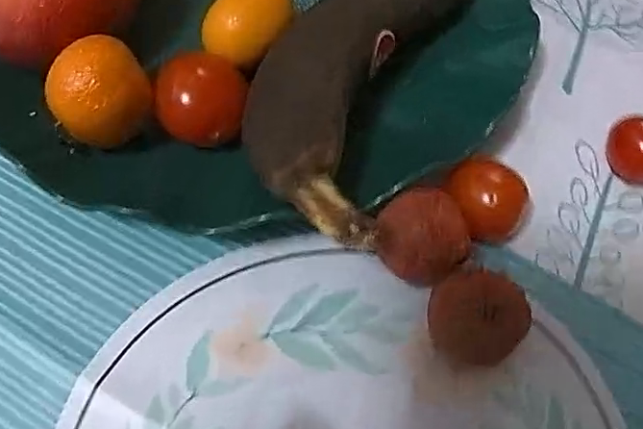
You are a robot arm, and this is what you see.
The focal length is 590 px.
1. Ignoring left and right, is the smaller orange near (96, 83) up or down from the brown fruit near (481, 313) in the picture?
up
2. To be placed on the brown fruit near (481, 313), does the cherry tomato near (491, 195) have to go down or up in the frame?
down
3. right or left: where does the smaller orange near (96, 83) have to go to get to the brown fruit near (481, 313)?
right
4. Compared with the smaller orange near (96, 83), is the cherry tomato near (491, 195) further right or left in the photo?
right
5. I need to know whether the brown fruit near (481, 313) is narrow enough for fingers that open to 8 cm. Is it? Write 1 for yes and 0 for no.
1
